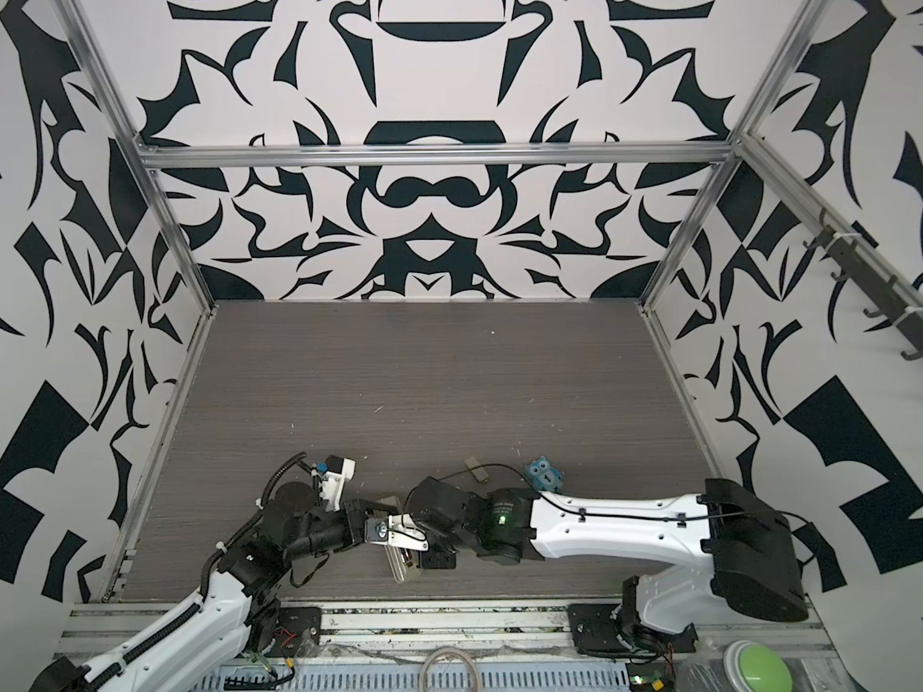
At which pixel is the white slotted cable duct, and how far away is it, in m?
(565, 677), 0.721 m
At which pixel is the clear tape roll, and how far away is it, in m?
(478, 685), 0.694 m
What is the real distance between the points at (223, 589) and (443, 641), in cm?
37.4
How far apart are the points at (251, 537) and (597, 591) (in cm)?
58.1
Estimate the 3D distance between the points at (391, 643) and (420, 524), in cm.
22.8
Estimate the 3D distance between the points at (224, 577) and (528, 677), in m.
0.488
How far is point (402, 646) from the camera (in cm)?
74.3
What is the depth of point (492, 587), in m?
0.802
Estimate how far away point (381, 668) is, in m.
0.724
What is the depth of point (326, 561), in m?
0.716
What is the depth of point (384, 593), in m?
0.802
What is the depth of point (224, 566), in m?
0.613
